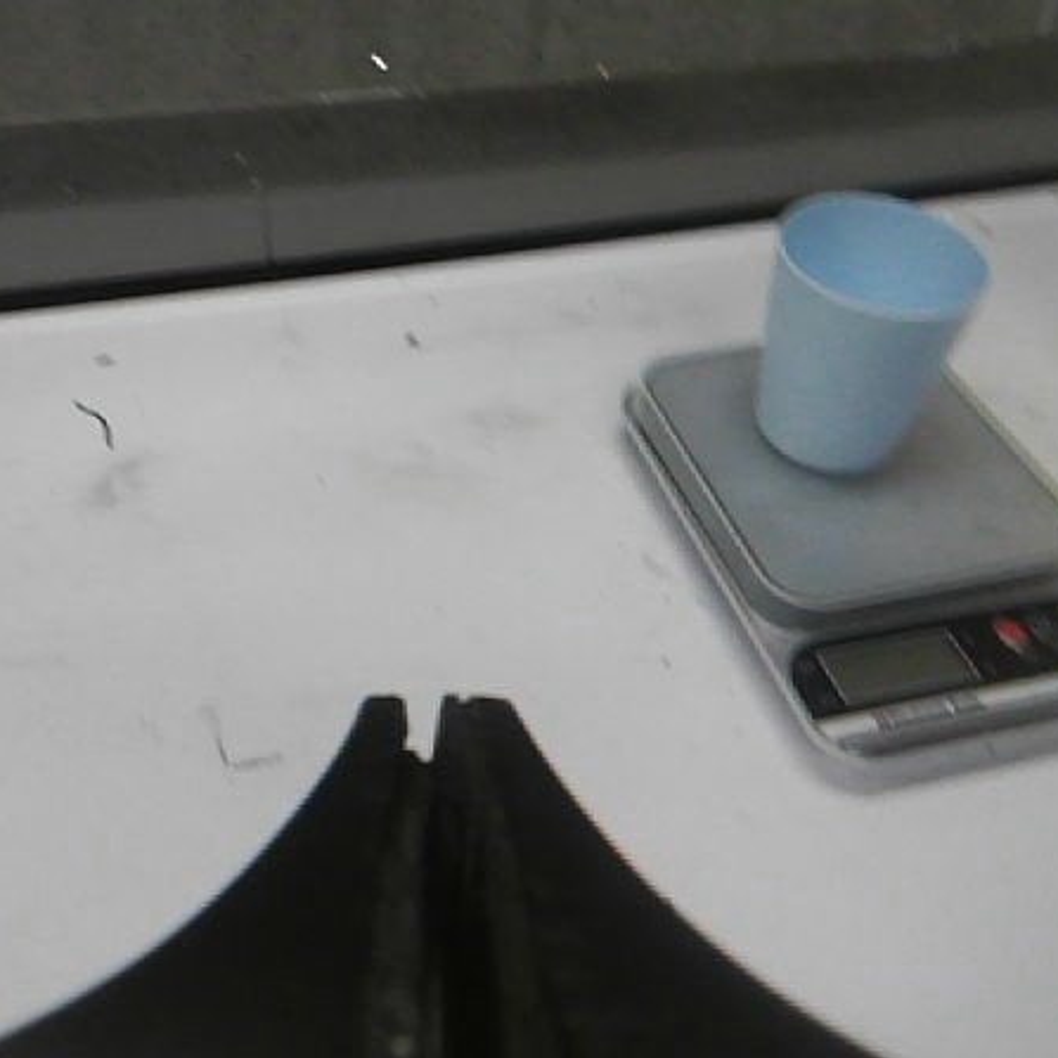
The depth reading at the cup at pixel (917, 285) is 0.45 m.
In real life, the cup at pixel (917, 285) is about 0.11 m long.
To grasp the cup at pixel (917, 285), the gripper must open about 0.06 m.
